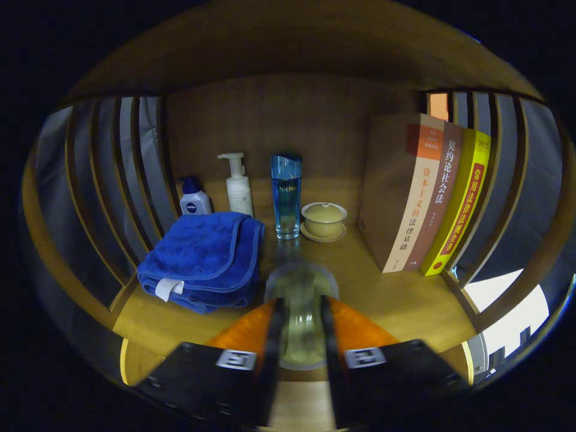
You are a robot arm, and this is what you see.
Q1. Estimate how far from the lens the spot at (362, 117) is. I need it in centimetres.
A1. The camera is 33.4cm from the spot at (362, 117).

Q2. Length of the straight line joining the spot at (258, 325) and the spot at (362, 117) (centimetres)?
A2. Roughly 42.1cm in a straight line.

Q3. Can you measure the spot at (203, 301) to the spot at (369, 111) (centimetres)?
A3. Somewhere around 47.8cm.

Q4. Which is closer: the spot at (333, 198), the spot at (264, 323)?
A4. The nearer one is the spot at (264, 323).

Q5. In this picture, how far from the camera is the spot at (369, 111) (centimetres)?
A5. Depth: 32.5cm.

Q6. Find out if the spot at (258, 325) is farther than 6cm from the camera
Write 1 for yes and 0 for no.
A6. 1

